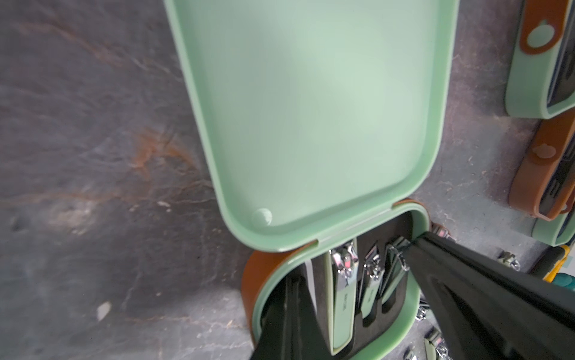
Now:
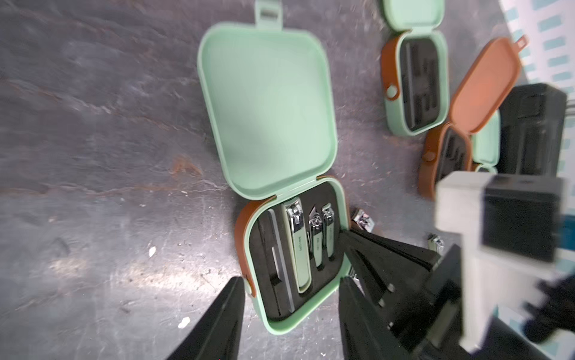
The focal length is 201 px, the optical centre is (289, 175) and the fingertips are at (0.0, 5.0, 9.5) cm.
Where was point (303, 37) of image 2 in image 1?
out of view
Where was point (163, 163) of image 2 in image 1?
[114, 144]
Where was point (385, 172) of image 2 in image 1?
[480, 171]
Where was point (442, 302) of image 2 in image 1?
out of view
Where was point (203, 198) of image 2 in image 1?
[201, 215]
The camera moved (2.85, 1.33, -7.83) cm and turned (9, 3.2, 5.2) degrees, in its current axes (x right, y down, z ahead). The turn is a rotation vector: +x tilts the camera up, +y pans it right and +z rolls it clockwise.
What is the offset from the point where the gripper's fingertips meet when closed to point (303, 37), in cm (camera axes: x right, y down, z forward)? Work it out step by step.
Same point in image 1: out of view, so can't triangulate
Depth by eye ≈ 16.9 cm
Right of the camera ≈ 1.2 cm
Down from the camera ≈ -10.8 cm
Offset = (right, down, depth) − fingertips = (1.2, -10.8, 16.9) − (0.0, 5.0, 9.5) = (1.2, -15.8, 7.4) cm
Would the fingertips close on that exact spot? no
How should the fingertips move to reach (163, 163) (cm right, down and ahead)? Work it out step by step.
Same point in image 1: (114, 144)
Lens distortion: small
Without the rotation = (114, 144) rotated by (-9, -3.2, -5.2) degrees = (94, 192)
Disparity in x = 94 − 163 = -69 px
Pixels from centre = 94 − 289 = -195 px
Depth = (focal length × move right − pixels from centre × move ahead) / disparity = (201 × 2.85 − (-195) × (-7.83)) / (-69) = (572.85 − 1526.85) / (-69) = -954 / (-69) = 13.8 cm
Right of the camera = (x − centre x) × depth / focal length = (163 − 289) × 13.8 / 201 = -8.7 cm
Down from the camera = (y − centre y) × depth / focal length = (163 − 175) × 13.8 / 201 = -0.8 cm
Offset = (right, down, depth) − fingertips = (-8.7, -0.8, 13.8) − (0.0, 5.0, 9.5) = (-8.7, -5.8, 4.3) cm
Would the fingertips close on that exact spot? no
